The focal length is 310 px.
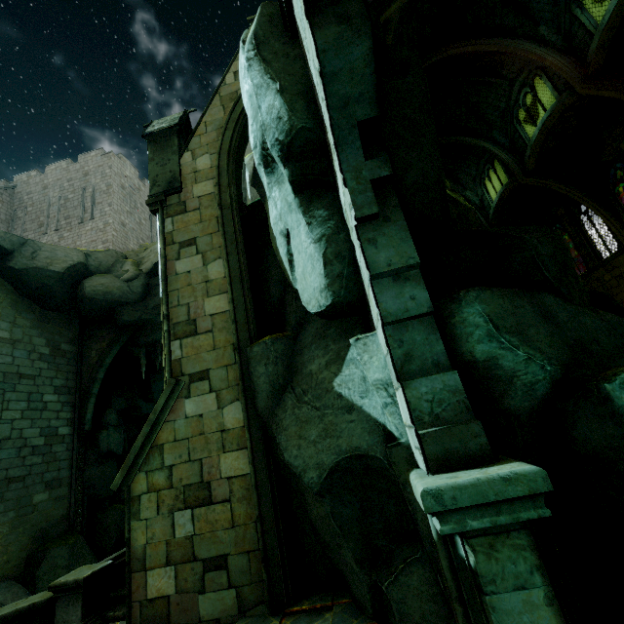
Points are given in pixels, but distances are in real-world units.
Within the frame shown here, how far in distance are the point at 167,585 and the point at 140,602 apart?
53 cm

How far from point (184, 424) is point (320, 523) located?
324 centimetres

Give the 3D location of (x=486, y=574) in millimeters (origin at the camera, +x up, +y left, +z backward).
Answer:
(-1951, -1292, -2316)

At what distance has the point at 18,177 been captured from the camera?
27688mm

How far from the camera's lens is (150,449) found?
20.4 ft

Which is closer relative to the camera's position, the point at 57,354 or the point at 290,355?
the point at 290,355

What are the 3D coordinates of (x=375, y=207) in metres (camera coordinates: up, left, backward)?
(1.22, -0.74, -3.62)

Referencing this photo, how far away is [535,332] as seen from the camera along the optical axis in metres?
3.46

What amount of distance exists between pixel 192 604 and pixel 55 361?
1809cm

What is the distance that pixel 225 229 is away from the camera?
7.50 meters

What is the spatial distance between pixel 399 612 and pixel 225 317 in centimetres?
550

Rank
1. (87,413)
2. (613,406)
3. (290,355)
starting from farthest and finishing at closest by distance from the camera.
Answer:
(87,413) → (290,355) → (613,406)

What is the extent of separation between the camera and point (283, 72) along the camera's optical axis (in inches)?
178

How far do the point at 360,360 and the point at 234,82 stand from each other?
923 cm

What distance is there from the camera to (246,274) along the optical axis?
7145 mm

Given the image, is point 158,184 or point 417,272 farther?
point 158,184

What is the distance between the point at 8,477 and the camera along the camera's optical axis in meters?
14.3

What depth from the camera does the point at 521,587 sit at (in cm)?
226

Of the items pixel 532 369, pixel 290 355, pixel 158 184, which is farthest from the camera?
pixel 158 184

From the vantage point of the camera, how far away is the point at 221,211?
7.66 m

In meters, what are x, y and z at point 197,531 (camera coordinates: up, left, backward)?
(-3.96, 2.06, -5.62)

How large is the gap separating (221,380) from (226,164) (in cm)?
554
